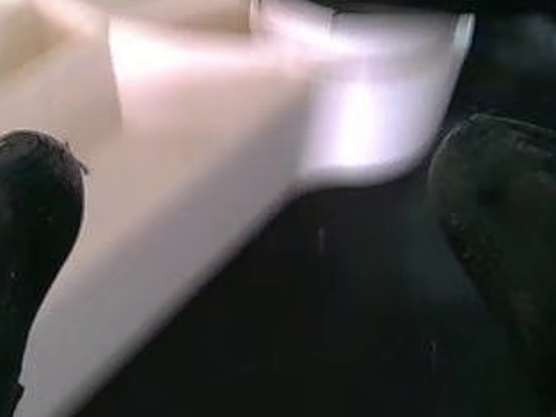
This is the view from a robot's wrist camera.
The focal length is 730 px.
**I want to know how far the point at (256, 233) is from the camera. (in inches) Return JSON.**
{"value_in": 7.5}

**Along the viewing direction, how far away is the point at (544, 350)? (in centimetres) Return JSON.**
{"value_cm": 7.8}

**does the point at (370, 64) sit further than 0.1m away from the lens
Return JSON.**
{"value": true}

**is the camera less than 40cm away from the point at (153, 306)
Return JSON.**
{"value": true}

